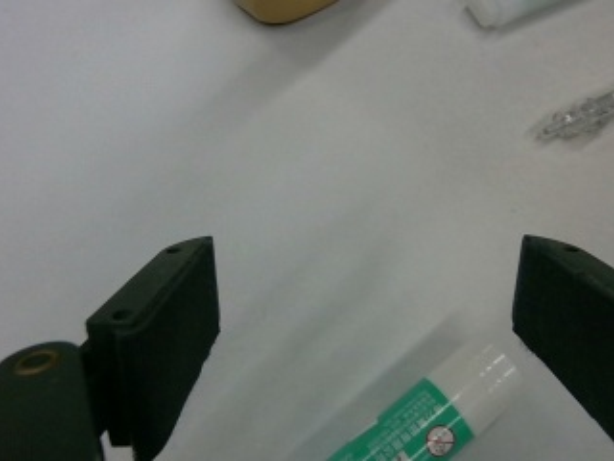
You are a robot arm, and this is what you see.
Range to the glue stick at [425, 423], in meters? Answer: Estimated at 0.13 meters.
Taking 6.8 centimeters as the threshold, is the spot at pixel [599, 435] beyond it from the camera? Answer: yep
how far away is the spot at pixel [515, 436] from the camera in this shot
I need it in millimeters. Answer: It's roughly 152 millimeters from the lens.
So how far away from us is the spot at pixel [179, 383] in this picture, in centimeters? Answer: It's 8 centimeters away.
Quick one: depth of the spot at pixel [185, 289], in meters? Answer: The spot at pixel [185, 289] sits about 0.08 meters away.
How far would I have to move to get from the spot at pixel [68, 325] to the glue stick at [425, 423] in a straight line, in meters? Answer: I get 0.14 meters.
